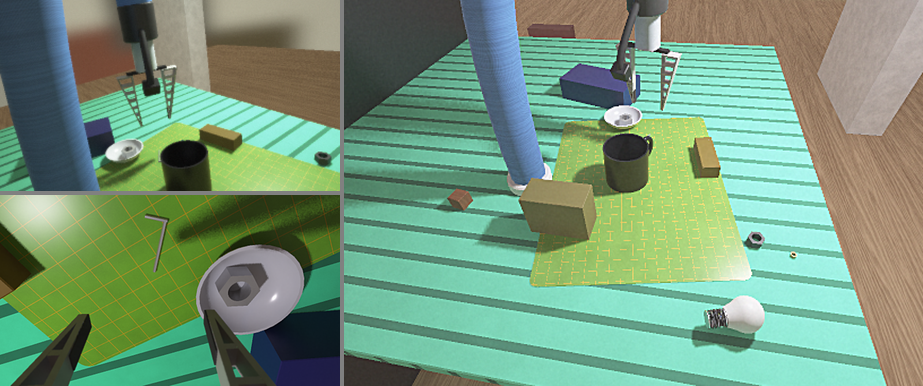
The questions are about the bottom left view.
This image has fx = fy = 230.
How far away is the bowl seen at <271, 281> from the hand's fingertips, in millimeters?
145 millimeters
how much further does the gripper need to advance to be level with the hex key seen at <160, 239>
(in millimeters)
87 millimeters
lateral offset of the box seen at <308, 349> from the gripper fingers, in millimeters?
Right: 137 millimeters
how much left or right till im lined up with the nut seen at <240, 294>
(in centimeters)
Right: 8.2 centimeters
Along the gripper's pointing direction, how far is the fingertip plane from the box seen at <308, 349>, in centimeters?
4.4 centimeters
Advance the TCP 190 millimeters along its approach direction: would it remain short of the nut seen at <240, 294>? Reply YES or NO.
NO
